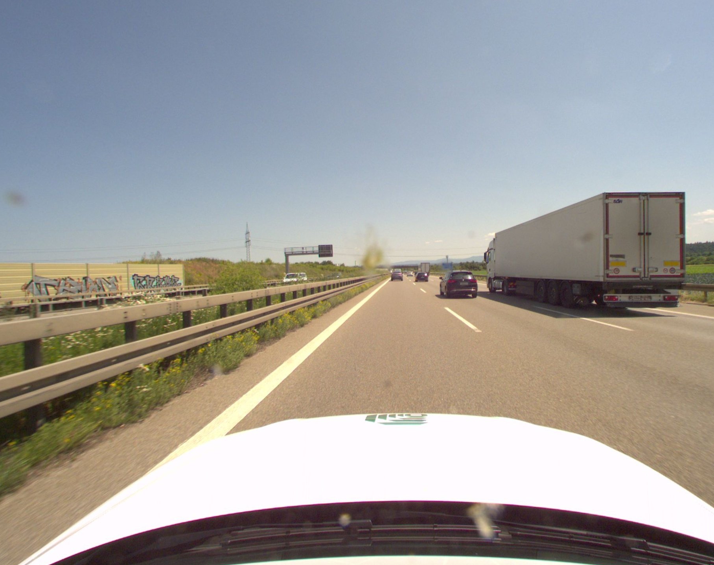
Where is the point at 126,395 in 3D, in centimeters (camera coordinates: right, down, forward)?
(-248, 120, 444)

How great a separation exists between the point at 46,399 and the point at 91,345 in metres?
1.67

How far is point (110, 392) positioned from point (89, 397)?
47cm

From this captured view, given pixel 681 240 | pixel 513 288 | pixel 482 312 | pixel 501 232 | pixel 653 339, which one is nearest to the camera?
pixel 653 339

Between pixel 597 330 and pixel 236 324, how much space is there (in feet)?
28.0

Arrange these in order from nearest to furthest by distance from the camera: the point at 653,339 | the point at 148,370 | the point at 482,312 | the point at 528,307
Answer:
the point at 148,370 < the point at 653,339 < the point at 482,312 < the point at 528,307

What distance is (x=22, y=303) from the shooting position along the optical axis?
3076 centimetres

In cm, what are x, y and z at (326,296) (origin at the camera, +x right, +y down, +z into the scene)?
(-125, 58, 1681)

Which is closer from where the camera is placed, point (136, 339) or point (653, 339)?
point (136, 339)

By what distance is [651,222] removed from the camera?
10.5 m

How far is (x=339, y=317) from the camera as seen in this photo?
1349cm

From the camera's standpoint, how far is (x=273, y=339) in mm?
9013

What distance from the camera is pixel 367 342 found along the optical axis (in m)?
8.50

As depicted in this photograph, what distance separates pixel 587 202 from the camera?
41.4 feet

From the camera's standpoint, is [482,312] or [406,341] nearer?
[406,341]

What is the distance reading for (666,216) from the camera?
10.4 meters

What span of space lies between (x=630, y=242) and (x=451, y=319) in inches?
227

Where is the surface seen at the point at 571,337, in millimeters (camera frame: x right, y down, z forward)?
(5005, 1253, 8461)

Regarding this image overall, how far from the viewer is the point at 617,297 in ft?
40.5

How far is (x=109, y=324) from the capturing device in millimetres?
4680

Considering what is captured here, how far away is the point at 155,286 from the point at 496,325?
147ft

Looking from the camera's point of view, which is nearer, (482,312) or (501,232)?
(482,312)

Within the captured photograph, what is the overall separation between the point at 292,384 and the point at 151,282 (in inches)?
1789
